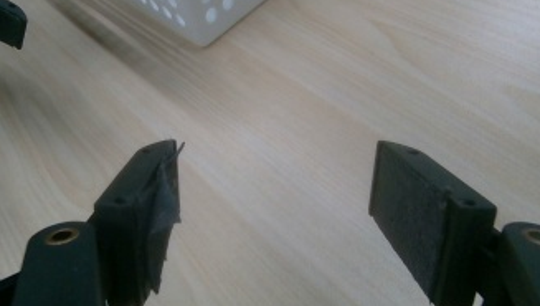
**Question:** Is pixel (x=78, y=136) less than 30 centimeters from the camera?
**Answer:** Yes

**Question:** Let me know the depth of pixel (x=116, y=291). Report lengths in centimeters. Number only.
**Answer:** 7.0

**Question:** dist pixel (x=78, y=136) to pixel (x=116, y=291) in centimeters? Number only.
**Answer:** 17.8

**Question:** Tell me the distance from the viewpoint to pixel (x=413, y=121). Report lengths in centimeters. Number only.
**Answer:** 19.5

